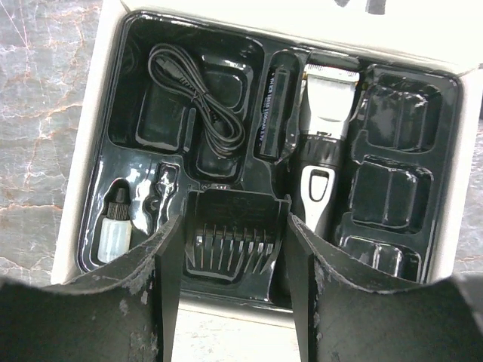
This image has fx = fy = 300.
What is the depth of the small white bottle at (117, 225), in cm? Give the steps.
Actual size ~ 2.1 cm
Edges: (101, 223), (131, 227)
Apparent size = sqrt((131 - 101)**2 + (227 - 223)**2) = 30 px
Depth = focal length * actual size / apparent size = 300 * 2.1 / 30 = 21.0 cm
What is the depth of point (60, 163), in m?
0.259
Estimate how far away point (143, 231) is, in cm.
20.9
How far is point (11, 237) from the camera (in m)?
0.258
